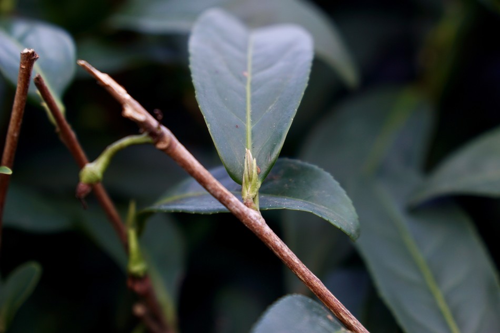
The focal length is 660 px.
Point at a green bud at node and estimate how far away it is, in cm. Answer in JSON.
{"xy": [250, 182], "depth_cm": 15.2}
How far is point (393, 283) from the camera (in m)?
0.184
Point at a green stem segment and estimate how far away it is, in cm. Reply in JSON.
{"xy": [135, 246], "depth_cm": 17.4}
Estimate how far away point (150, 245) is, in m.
0.226
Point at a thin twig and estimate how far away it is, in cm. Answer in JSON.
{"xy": [80, 159], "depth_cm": 16.9}
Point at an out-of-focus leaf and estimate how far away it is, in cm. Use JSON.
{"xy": [273, 194], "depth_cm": 15.8}
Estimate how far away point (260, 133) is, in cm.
16.0
